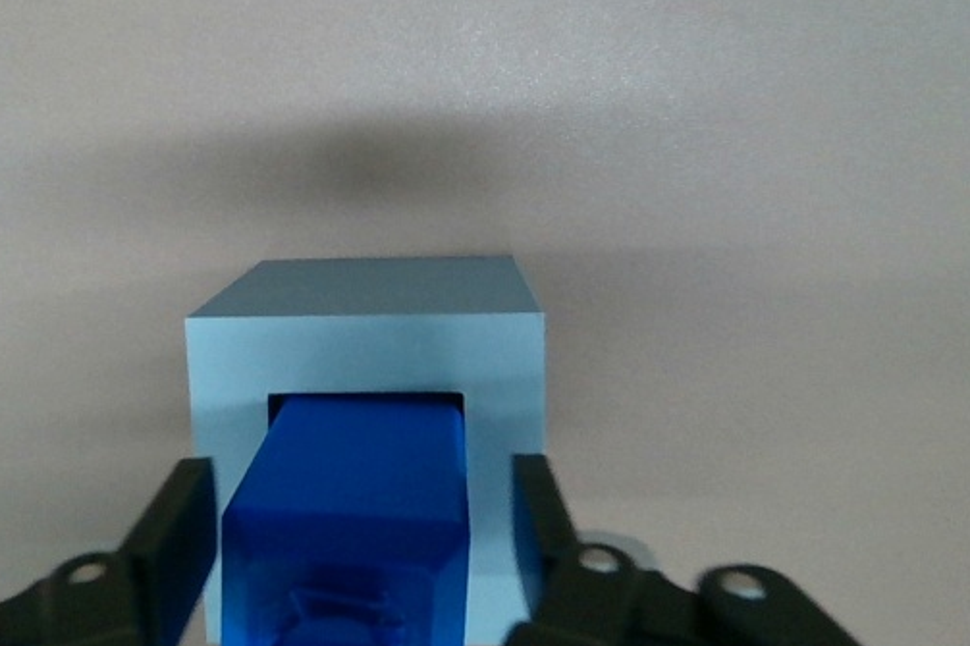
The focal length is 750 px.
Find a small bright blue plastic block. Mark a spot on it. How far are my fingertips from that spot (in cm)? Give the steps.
Where the fingertips would meet: at (368, 468), depth ≈ 15.5 cm
Small bright blue plastic block: at (344, 519), depth ≈ 13.6 cm
Forward = object depth - fingertip depth = 13.6 - 15.5 = -1.9 cm
Right of the fingertips ≈ -0.3 cm
Down from the fingertips ≈ 0.3 cm
Total distance = √(forward² + right² + down²) = √((-1.9)² + (-0.3)² + 0.3²) = 1.9 cm
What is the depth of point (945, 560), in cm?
26.8
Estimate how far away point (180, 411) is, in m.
0.272
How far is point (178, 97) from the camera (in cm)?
26.1
